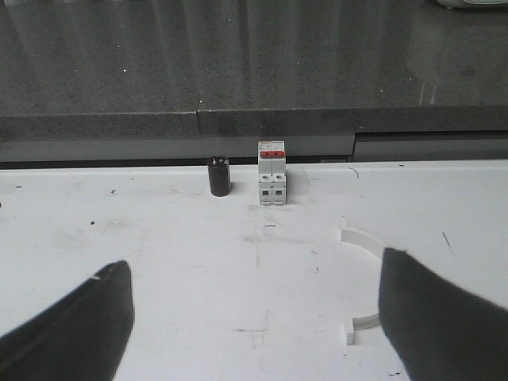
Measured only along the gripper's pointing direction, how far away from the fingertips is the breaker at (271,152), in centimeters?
The forward offset of the breaker at (271,152) from the gripper's fingertips along the gripper's pointing direction is 37.9 cm.
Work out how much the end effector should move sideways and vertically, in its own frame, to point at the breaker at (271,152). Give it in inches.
The sideways and vertical offset from the gripper's axis to the breaker at (271,152) is 0.8 in to the right and 2.7 in down.
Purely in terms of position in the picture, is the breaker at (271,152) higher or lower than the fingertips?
In the picture, the breaker at (271,152) appears higher than the fingertips.
